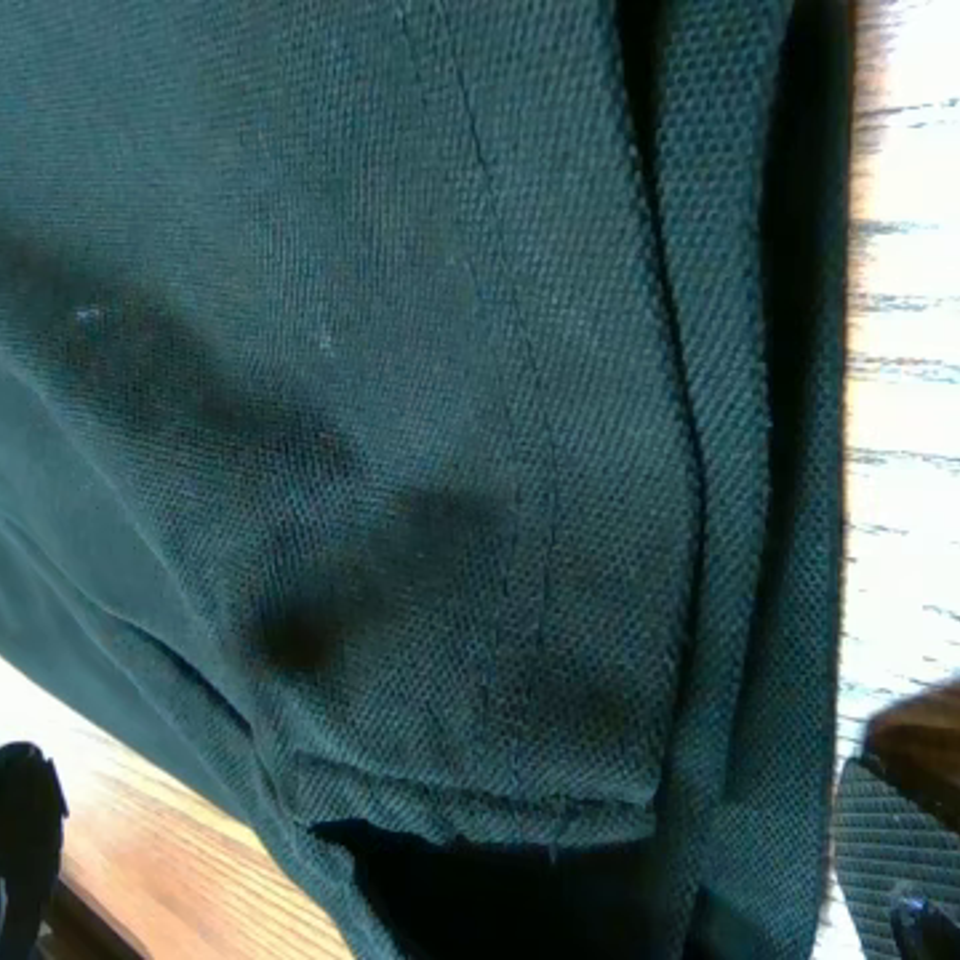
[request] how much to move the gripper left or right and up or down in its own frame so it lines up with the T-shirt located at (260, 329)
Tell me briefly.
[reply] The gripper should go 2.4 centimeters left and 4.3 centimeters up.
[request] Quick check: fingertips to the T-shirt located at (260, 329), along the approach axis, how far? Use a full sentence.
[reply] The fingertips would come level with the T-shirt located at (260, 329) after a forward move of 3.5 centimeters.
